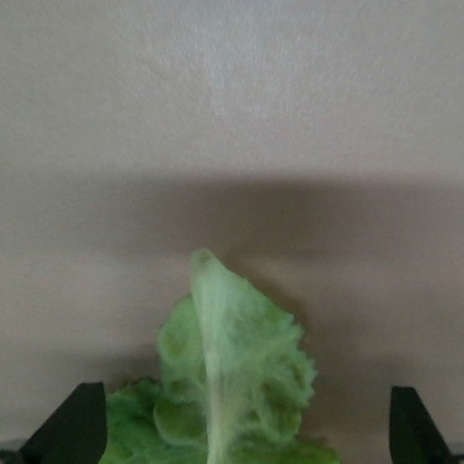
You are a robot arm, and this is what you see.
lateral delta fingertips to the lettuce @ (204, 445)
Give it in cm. left by 1.9 centimetres
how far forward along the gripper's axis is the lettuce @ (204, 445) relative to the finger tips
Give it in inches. 0.5 inches
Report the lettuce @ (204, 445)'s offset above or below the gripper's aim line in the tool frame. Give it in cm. down by 2.5 centimetres
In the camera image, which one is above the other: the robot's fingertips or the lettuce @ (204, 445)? the robot's fingertips
